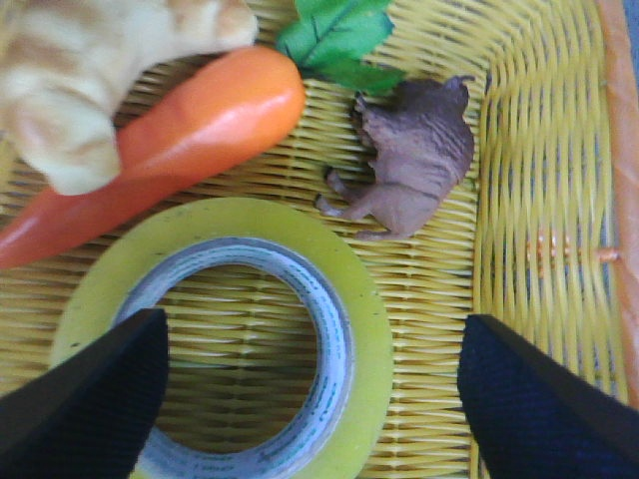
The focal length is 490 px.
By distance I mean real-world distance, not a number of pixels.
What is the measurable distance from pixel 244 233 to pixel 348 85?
3.70 inches

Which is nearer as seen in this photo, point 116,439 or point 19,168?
point 116,439

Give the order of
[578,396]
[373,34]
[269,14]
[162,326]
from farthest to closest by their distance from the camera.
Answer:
[269,14] > [373,34] > [162,326] > [578,396]

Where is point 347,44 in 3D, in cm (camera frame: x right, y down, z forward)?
(1.1, -8.1, 21.5)

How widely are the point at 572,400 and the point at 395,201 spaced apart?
0.135 metres

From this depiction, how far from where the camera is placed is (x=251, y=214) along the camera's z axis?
0.170m

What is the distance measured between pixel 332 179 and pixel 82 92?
0.348 ft

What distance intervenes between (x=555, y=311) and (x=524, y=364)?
11.6 cm

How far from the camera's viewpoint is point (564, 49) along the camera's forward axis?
223mm

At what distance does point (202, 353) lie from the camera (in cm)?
19.7

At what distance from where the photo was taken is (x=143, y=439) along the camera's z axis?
102mm

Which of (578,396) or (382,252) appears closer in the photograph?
(578,396)

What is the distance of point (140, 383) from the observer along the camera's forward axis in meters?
0.100

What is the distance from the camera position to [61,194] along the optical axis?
179mm

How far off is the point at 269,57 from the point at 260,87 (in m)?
0.015

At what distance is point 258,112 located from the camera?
20.1 centimetres

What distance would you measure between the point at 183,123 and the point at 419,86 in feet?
0.361

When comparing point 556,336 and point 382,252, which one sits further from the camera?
point 382,252

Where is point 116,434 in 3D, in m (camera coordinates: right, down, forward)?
(-0.038, 0.038, 0.090)

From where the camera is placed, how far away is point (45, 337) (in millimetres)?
191

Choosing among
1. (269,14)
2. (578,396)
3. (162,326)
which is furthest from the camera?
(269,14)

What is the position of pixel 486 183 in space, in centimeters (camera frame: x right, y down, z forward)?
(7.9, -2.2, 23.7)

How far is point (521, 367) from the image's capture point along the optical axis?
9.2cm
